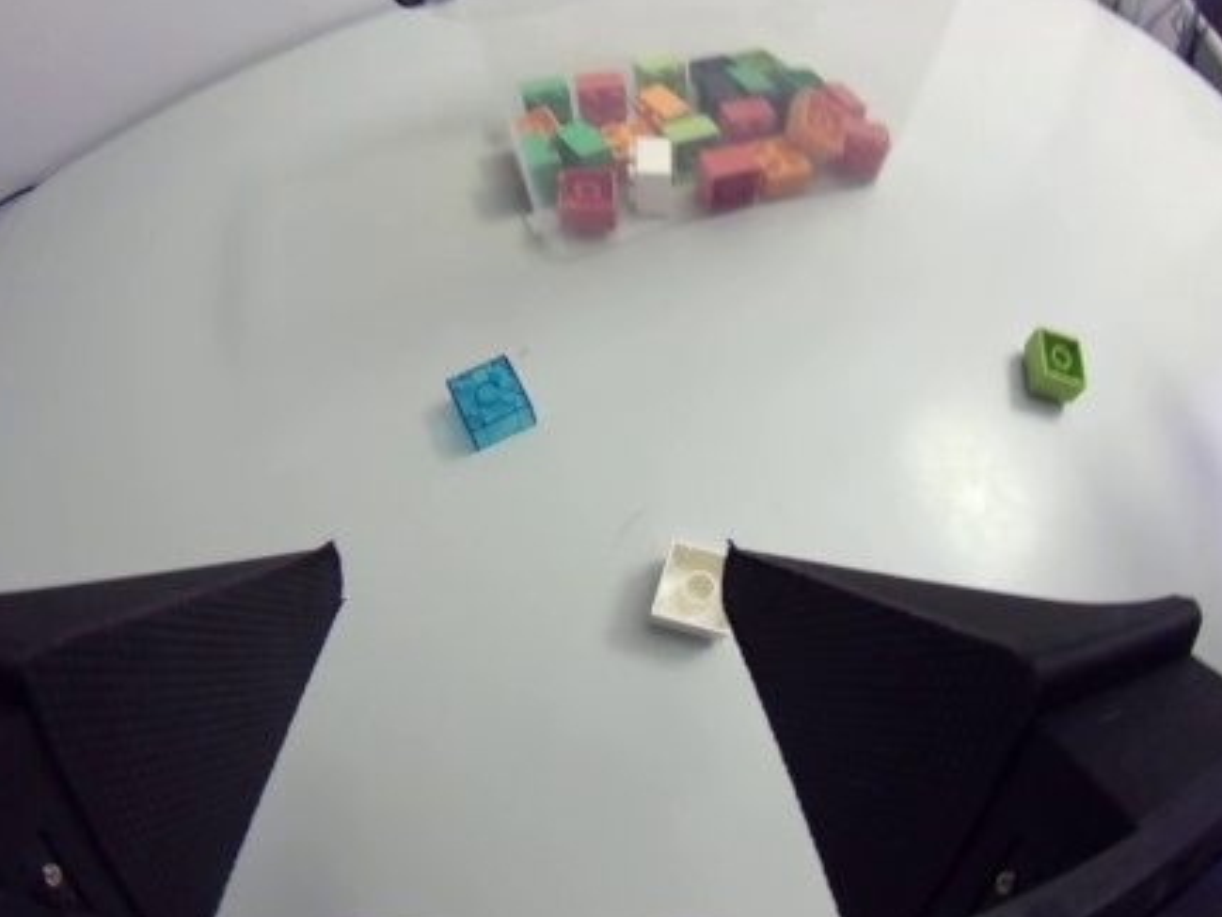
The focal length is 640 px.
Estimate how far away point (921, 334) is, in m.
0.298
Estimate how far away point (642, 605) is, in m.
0.255
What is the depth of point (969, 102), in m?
0.390
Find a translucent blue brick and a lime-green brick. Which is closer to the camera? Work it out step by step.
Translucent blue brick: pixel (495, 413), depth ≈ 28.9 cm
Lime-green brick: pixel (1054, 351), depth ≈ 25.8 cm
Compare the depths: 25.8 < 28.9
Closer: lime-green brick
